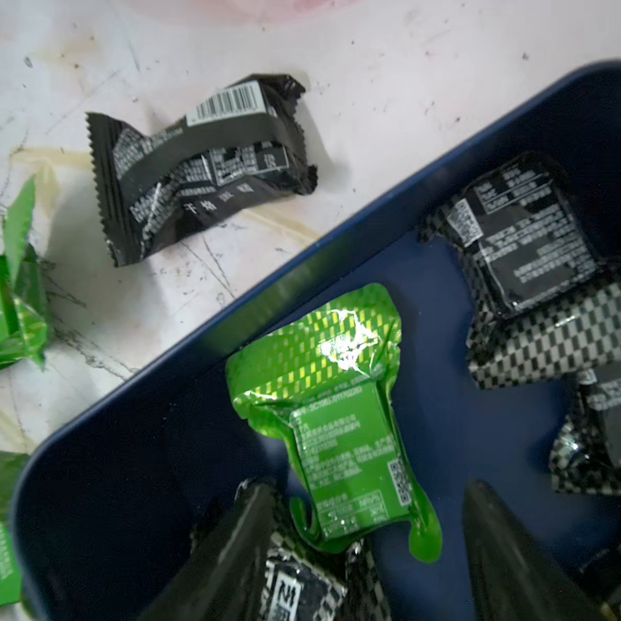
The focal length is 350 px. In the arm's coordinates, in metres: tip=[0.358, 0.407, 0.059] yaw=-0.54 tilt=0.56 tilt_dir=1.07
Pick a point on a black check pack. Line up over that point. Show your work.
Black check pack: pixel (301, 586)
Where the gripper would land: (366, 478)
Offset right in the picture ~ -0.020 m
Offset up in the picture ~ -0.032 m
Picture right, in the arm's axes = (cos(yaw), sin(yaw)) = (cos(-0.54), sin(-0.54)) = (0.858, -0.514)
Picture up, in the arm's axes = (-sin(yaw), cos(yaw)) = (0.514, 0.858)
Move = offset right * picture right + offset up * picture up = -0.020 * (0.858, -0.514) + (-0.032) * (0.514, 0.858) = (-0.034, -0.017) m
Goal = tip + move = (0.358, 0.407) + (-0.034, -0.017) = (0.324, 0.390) m
Distance to move = sqrt((-0.034)**2 + (-0.017)**2) = 0.038 m
Already lined up (within 0.02 m)? 0.038 >= 0.02, so no
